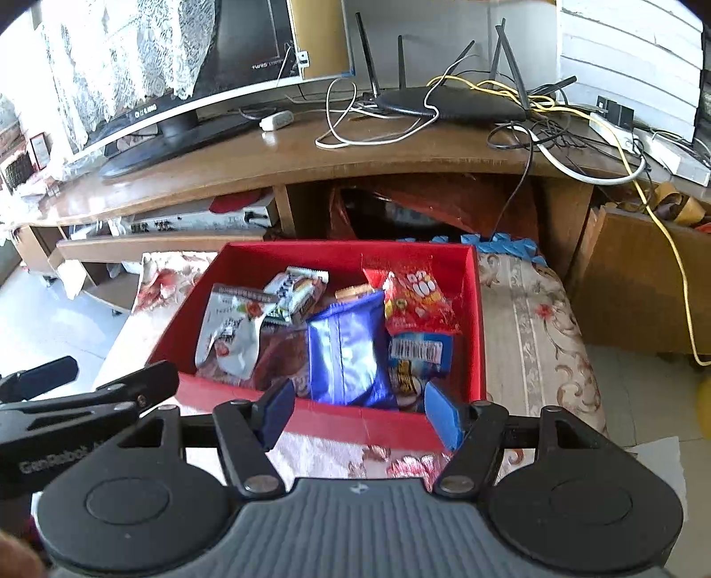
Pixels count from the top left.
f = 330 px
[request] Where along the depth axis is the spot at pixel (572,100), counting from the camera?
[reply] The camera is 448 millimetres from the spot at pixel (572,100).
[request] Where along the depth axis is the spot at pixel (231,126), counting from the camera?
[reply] The camera is 527 millimetres from the spot at pixel (231,126).
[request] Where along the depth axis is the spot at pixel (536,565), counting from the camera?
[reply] The camera is 33 millimetres from the spot at pixel (536,565).
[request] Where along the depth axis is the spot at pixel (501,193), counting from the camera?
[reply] The camera is 467 millimetres from the spot at pixel (501,193).
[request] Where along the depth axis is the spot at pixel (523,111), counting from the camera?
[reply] The camera is 376 millimetres from the spot at pixel (523,111).
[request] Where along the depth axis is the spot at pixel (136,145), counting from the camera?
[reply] The camera is 691 millimetres from the spot at pixel (136,145).
